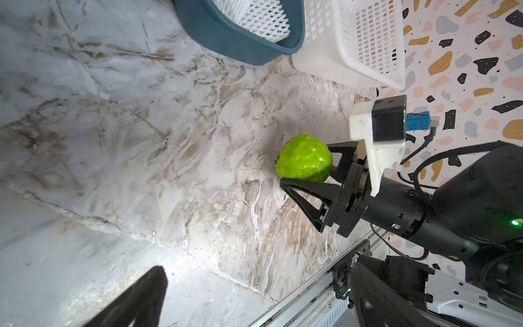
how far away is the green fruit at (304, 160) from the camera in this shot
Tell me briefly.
The depth of the green fruit at (304, 160) is 23 centimeters.
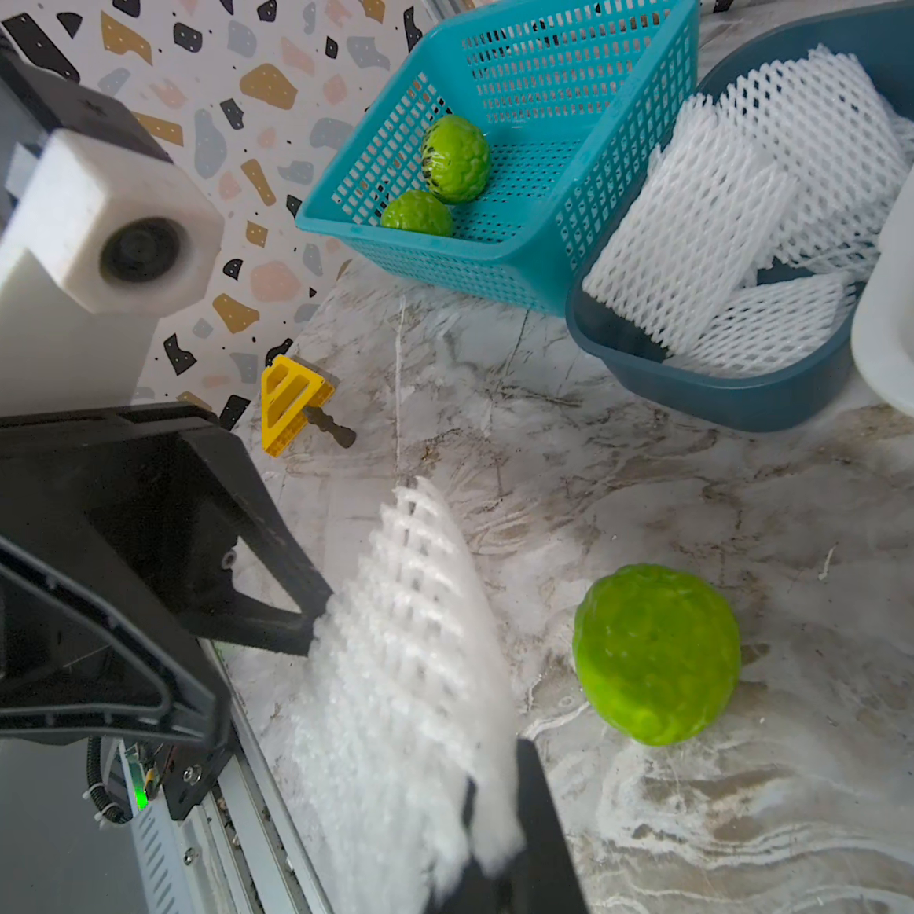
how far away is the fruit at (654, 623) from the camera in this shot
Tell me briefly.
The depth of the fruit at (654, 623) is 22 centimeters.
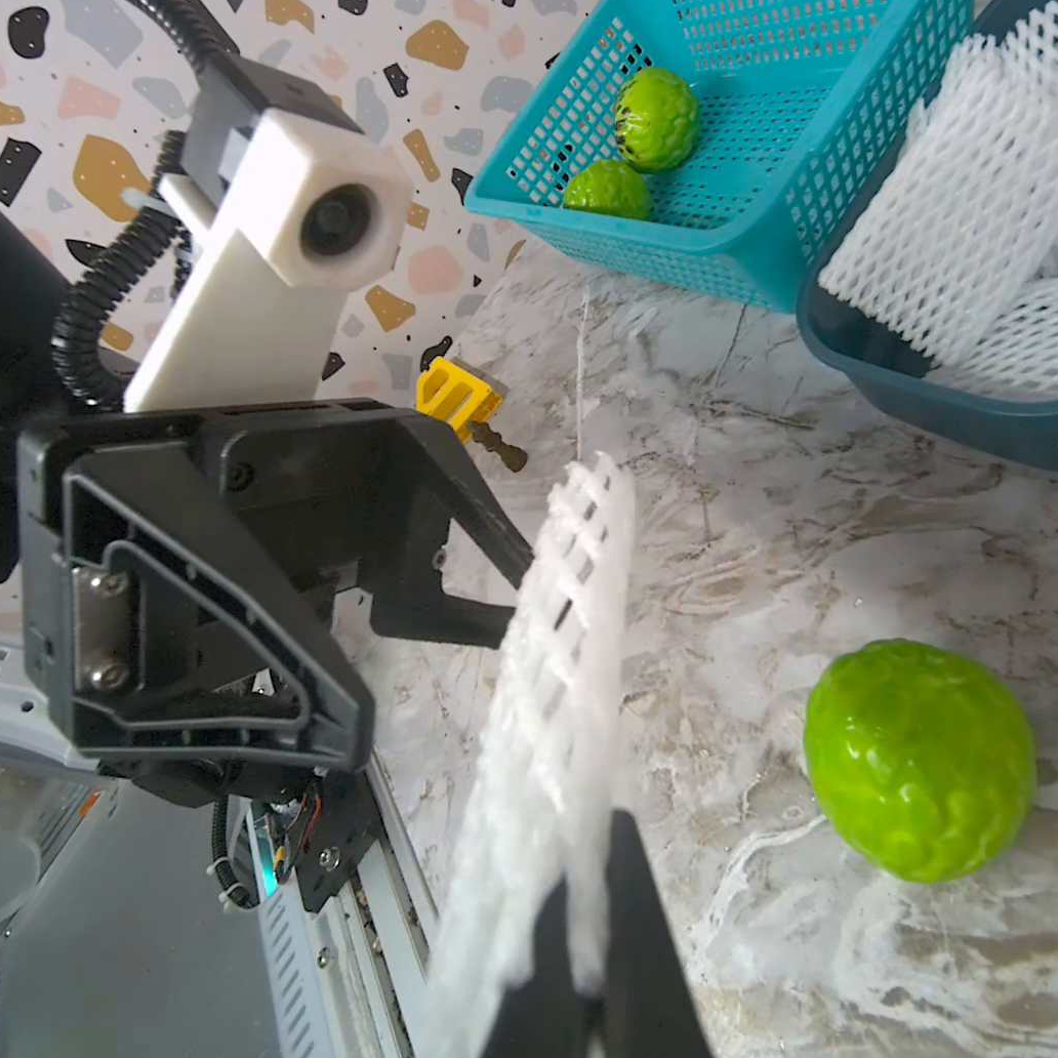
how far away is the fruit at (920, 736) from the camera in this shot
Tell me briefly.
The depth of the fruit at (920, 736) is 22 centimeters.
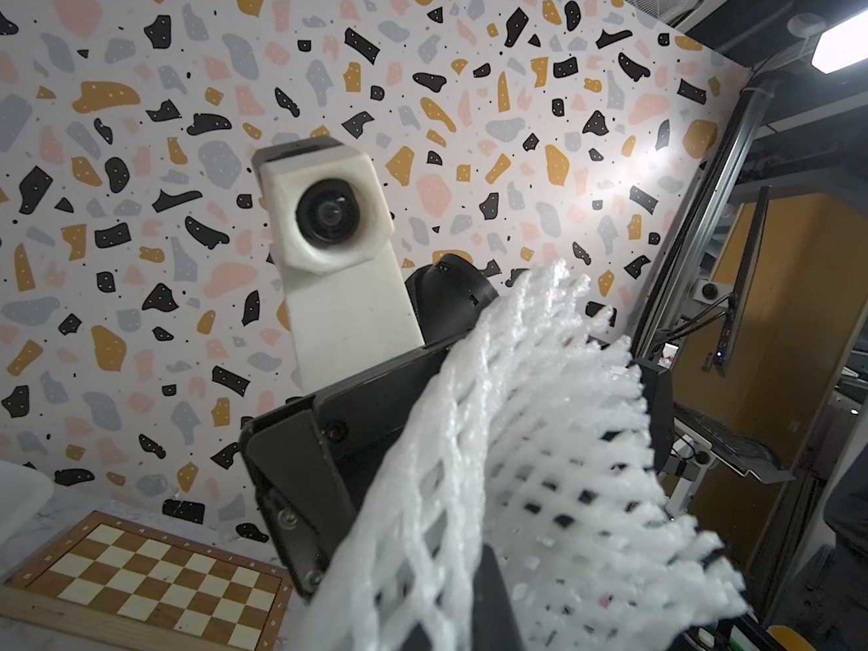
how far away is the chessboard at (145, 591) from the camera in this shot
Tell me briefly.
The depth of the chessboard at (145, 591) is 44 centimeters.
